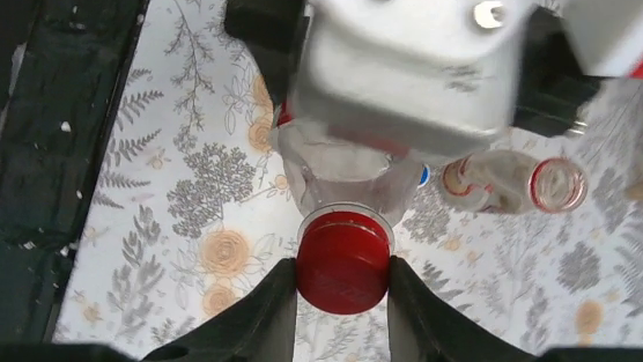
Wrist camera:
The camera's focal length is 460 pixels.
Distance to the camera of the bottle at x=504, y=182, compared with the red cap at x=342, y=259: farther.
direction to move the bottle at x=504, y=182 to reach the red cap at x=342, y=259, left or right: left
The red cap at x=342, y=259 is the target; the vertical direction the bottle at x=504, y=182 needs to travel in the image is down.
